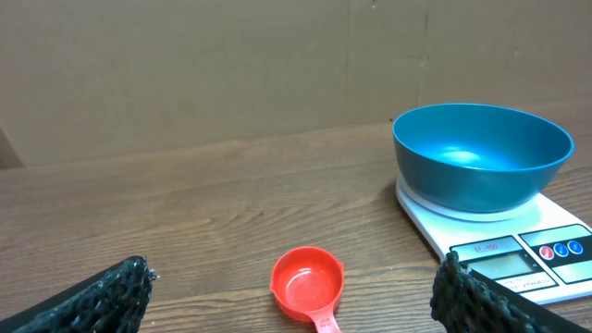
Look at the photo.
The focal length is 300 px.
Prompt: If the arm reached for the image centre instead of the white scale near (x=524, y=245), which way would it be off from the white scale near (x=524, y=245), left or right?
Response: Left

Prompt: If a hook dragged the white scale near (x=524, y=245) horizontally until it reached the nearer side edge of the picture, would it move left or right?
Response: Right

